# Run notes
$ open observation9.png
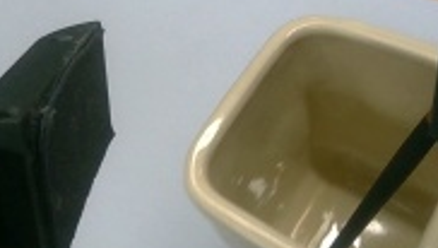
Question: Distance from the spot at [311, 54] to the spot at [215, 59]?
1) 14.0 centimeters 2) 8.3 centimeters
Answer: 1

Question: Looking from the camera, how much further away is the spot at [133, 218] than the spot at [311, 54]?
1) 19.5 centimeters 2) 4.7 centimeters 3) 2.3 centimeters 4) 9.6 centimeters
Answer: 4

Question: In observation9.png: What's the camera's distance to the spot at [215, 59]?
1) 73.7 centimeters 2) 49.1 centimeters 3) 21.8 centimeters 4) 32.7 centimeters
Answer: 4

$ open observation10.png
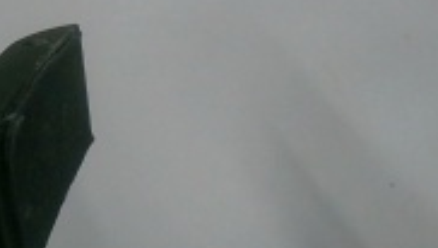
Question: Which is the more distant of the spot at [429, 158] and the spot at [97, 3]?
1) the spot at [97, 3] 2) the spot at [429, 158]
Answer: 1

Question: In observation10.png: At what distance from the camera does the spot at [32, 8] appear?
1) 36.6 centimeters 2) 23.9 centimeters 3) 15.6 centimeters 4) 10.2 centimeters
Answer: 2

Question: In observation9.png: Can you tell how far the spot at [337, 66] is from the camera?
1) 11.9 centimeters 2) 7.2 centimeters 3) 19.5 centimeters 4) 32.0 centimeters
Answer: 3

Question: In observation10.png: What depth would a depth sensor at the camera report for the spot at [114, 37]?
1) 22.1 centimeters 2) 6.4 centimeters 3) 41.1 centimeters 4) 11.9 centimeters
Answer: 1

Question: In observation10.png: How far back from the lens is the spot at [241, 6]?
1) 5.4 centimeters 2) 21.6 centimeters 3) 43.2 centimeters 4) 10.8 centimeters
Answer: 2

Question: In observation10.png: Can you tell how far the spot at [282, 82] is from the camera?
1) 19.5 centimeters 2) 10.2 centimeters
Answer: 1

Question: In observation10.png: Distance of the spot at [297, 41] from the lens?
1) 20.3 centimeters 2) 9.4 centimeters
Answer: 1

